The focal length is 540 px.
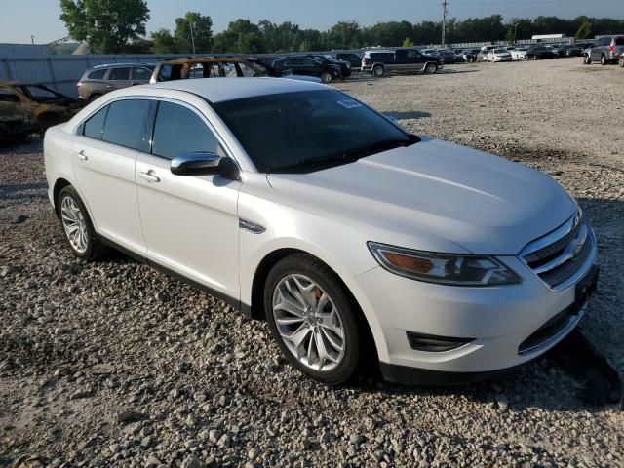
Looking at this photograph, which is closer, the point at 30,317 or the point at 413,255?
the point at 413,255

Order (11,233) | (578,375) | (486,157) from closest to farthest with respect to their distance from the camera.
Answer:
(578,375), (486,157), (11,233)

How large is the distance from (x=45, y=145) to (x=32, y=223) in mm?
1477

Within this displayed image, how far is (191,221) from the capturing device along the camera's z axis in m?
3.60

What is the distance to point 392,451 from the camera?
2604mm

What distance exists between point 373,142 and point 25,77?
79.2 ft

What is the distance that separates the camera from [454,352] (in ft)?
8.64

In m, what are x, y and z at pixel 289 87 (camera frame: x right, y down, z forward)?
(-0.18, -1.14, 4.21)

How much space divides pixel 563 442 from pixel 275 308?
165cm

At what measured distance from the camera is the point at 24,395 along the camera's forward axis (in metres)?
3.18

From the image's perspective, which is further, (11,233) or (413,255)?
(11,233)

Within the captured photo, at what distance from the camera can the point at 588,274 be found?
3.01 m

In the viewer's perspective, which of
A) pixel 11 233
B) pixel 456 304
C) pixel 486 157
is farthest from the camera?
pixel 11 233

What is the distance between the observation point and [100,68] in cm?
1875

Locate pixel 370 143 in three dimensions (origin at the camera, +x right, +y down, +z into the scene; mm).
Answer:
(428, -654, 3922)

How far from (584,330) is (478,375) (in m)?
1.26

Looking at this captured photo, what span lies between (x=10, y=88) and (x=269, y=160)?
43.3 feet

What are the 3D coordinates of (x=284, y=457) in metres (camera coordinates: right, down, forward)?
(-0.13, 1.08, 2.62)

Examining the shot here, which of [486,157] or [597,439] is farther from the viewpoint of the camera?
[486,157]

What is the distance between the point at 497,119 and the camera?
507 inches

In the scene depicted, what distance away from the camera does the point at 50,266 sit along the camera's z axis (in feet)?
16.6

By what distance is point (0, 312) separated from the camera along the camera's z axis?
4.25 meters

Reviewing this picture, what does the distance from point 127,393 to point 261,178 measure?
148cm
